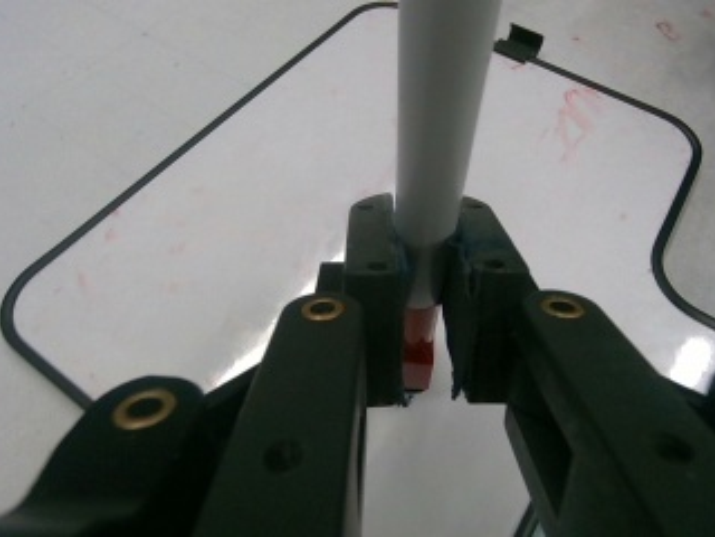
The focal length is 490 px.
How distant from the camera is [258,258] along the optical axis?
158 millimetres

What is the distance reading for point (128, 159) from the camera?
0.185 meters

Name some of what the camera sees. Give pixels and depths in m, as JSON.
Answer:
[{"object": "marker", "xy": [439, 124], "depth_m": 0.075}, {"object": "whiteboard", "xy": [195, 202], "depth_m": 0.171}]

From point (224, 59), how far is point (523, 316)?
0.191 meters

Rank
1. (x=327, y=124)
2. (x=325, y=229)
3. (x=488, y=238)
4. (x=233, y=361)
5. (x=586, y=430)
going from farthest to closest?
(x=327, y=124), (x=325, y=229), (x=233, y=361), (x=488, y=238), (x=586, y=430)

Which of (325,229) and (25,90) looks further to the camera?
(25,90)

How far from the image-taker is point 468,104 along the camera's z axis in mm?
72

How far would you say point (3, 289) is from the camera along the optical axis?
15.8 cm

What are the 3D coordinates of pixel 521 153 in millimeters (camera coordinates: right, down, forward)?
(62, -43, 179)

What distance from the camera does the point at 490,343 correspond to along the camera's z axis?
81 millimetres

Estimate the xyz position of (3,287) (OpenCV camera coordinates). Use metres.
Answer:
(-0.110, 0.006, 0.158)

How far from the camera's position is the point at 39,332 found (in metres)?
0.147

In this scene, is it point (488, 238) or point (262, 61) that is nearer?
point (488, 238)

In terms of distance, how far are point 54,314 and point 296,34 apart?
0.154 meters

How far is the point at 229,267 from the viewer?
0.156 m

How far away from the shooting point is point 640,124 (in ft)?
0.608

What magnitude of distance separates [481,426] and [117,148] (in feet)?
0.534

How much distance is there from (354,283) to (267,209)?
9.5cm
